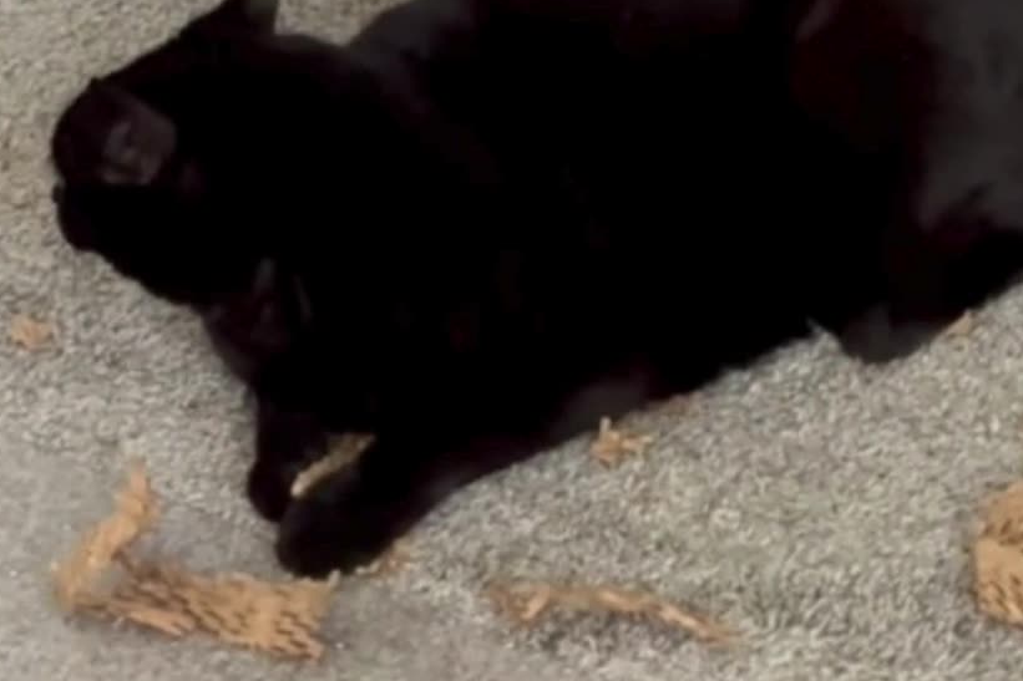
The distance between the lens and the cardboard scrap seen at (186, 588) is 120.0 cm.
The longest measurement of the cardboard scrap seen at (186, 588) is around 9.5 cm.
